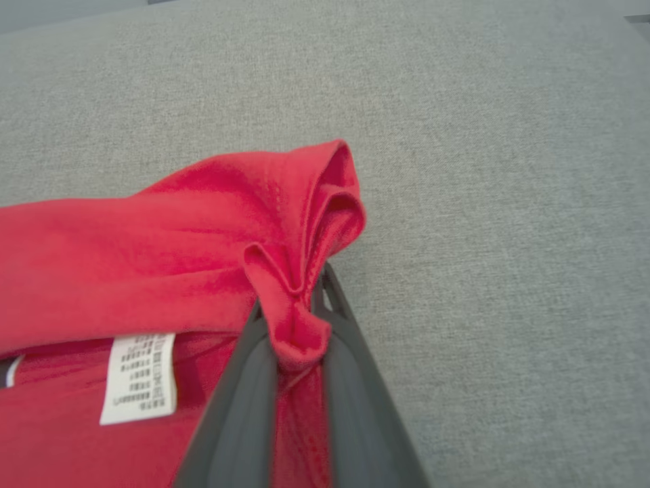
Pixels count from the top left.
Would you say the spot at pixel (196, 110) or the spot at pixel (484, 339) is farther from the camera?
The spot at pixel (196, 110).

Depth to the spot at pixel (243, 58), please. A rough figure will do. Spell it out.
Twenty-one centimetres.

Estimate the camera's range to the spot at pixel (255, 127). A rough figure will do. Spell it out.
Eighteen centimetres.

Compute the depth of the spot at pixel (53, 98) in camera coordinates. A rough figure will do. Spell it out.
Nineteen centimetres.

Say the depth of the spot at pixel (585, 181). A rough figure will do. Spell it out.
Seventeen centimetres.

